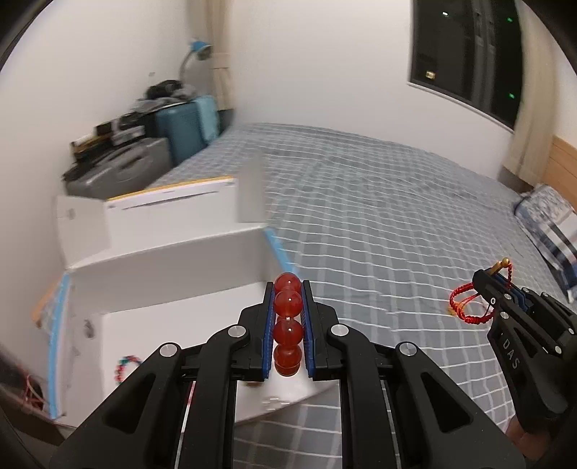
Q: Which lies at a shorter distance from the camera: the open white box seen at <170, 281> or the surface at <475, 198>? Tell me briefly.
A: The open white box seen at <170, 281> is closer.
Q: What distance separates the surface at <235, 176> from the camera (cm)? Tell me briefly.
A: Estimated at 52.7 cm.
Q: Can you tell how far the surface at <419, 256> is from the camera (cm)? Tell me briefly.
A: 46.8 cm from the camera.
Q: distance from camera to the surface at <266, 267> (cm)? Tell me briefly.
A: The depth is 36.8 cm.
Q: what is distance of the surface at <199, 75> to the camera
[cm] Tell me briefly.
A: The surface at <199, 75> sits about 94.5 cm away.
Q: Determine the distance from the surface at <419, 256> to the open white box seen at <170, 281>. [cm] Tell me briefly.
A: Roughly 52.9 cm.
